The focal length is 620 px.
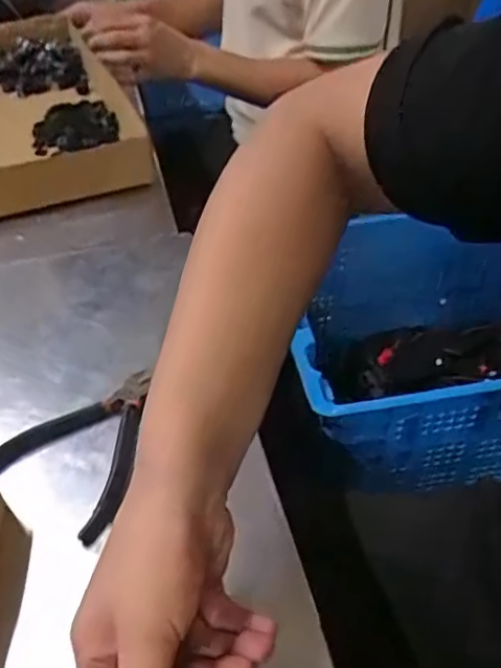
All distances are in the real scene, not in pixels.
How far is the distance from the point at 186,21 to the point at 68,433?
4.087 feet

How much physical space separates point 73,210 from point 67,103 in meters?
0.292

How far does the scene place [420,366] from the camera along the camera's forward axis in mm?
1035

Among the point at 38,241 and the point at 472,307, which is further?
the point at 472,307

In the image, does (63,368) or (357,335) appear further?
(357,335)

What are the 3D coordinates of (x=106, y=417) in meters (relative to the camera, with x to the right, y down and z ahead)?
(-0.109, 0.064, 0.464)

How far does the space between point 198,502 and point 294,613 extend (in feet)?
0.415

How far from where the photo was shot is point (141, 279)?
590mm

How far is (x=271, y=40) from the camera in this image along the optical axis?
3.471ft

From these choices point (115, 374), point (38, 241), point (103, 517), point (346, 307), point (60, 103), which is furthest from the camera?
point (346, 307)

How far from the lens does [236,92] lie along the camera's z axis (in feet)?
3.273

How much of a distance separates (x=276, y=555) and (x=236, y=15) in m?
0.934

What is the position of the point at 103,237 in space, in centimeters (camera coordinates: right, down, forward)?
(-16.0, -10.3, 68.4)

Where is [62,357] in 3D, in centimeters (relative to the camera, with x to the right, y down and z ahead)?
(-15.8, 2.0, 51.8)

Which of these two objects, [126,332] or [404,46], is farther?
[126,332]

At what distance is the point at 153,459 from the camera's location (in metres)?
0.299

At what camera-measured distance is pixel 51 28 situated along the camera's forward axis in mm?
1073

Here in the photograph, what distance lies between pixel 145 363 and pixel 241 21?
0.757 metres

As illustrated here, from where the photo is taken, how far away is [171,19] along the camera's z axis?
1.452 metres

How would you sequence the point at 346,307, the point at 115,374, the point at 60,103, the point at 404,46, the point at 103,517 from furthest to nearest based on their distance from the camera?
the point at 346,307
the point at 60,103
the point at 115,374
the point at 103,517
the point at 404,46

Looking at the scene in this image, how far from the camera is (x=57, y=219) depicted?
0.690 meters

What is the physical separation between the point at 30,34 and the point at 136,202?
0.522 meters

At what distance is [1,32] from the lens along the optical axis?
3.343ft
